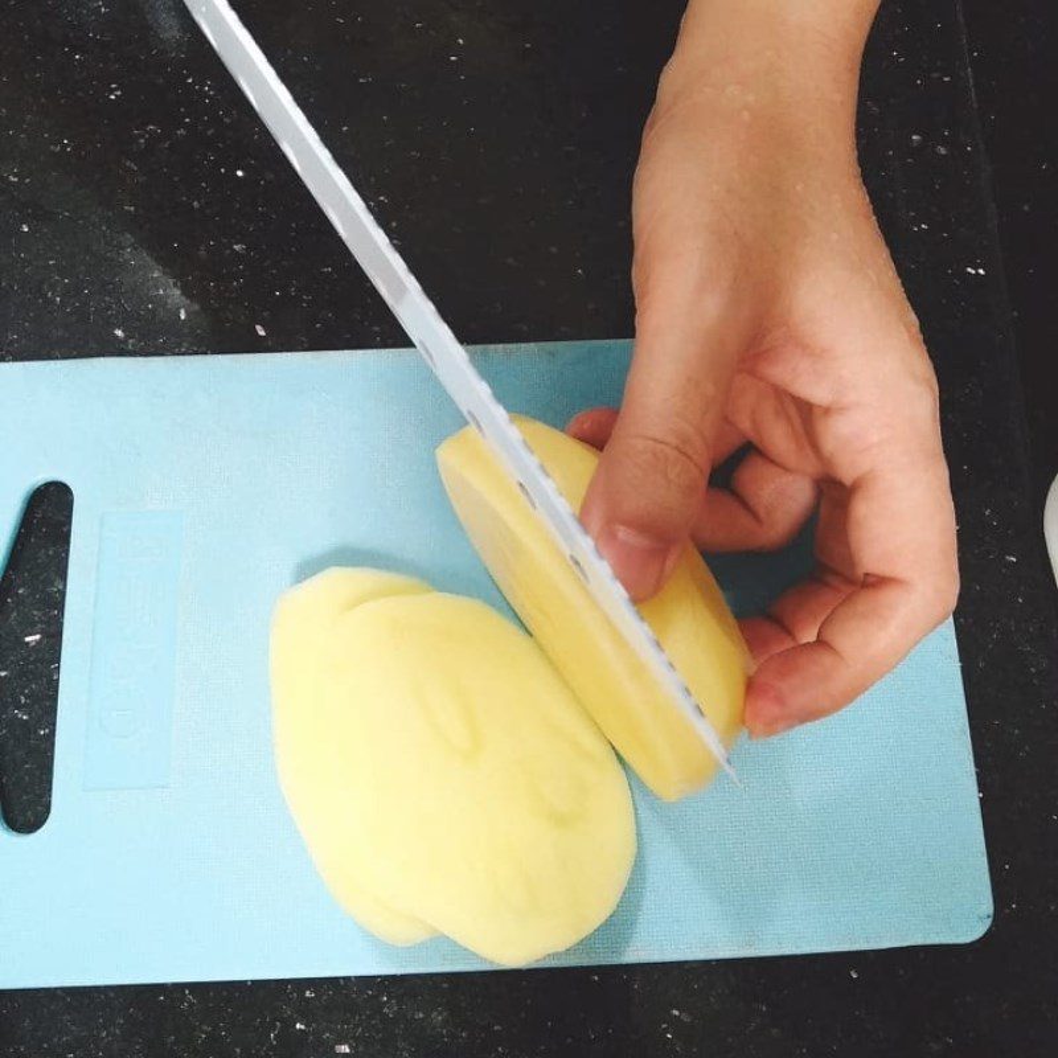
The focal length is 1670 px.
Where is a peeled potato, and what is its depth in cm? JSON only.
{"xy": [443, 769], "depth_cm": 36.2}
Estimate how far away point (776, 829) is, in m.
0.393
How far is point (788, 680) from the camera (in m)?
0.367
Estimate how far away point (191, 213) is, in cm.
43.8
